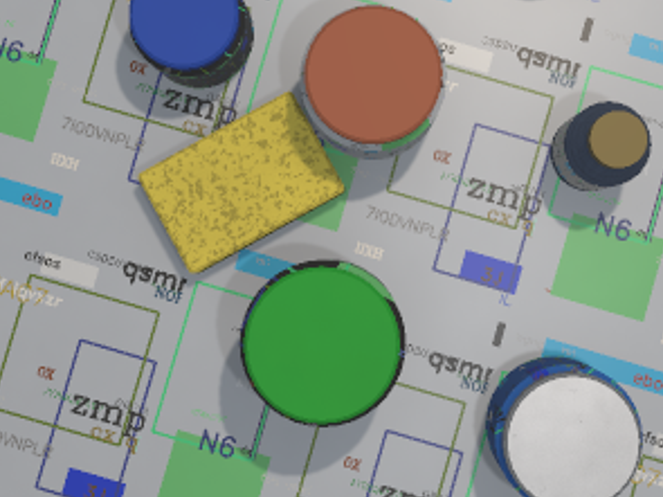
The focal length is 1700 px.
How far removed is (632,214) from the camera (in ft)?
3.32

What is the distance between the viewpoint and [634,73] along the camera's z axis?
1.01 meters

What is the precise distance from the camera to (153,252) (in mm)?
1018

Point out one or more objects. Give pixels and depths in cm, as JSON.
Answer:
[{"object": "jar", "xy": [374, 82], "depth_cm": 90.2}, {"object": "bottle", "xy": [601, 147], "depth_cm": 89.1}]

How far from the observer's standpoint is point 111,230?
101.8 centimetres

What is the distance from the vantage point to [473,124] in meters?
1.01

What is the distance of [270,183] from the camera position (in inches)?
38.71

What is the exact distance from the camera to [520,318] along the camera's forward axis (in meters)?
1.01
